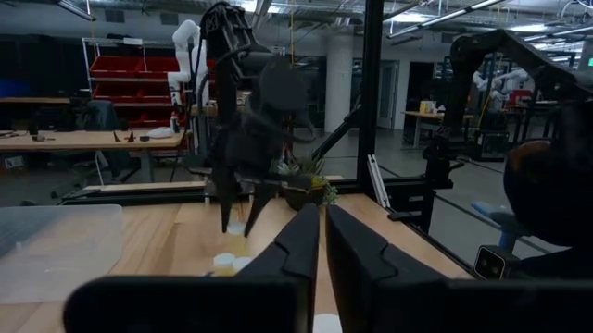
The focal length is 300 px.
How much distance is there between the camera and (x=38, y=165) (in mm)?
3583

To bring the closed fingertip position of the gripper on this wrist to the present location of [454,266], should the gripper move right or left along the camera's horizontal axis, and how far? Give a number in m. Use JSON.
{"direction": "right", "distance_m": 0.245}

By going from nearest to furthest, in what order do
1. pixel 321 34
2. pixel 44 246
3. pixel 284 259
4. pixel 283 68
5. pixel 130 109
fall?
pixel 284 259 < pixel 283 68 < pixel 44 246 < pixel 130 109 < pixel 321 34

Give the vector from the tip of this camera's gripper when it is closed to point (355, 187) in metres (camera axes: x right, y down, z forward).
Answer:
(0.149, 0.030, 0.739)

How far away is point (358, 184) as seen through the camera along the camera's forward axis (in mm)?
857

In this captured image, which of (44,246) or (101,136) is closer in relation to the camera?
(44,246)

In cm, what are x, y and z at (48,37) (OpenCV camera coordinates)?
(-340.4, -180.7, 403.5)

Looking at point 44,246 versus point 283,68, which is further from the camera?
point 44,246

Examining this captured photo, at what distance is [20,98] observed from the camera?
3.50 m

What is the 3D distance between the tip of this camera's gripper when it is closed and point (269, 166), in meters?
0.29

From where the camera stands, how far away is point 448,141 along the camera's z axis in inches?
32.92

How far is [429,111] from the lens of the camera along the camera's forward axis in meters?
4.79

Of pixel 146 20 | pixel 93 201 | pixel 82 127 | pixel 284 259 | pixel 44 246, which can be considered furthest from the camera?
pixel 146 20

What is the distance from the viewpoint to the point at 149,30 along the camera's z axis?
452.0 centimetres

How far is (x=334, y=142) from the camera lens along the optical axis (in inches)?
31.39

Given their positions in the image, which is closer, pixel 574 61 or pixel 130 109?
pixel 130 109

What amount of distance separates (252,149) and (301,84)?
10.7 cm

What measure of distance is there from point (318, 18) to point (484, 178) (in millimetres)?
3675

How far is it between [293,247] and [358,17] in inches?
228.74

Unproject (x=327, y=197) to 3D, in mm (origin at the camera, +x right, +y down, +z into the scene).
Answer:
(69, 66, 721)

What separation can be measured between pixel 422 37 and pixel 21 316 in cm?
589.4

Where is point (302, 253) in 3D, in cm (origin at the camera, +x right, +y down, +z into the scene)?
(0.1, 1.9, 6.9)

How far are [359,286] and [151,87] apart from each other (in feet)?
14.86

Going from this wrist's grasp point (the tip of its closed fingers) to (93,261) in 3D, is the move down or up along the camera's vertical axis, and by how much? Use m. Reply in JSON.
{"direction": "down", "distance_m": 0.124}

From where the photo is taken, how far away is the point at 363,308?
0.07 meters

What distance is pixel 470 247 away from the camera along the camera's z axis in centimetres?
239.7

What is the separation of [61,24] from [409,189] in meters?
5.42
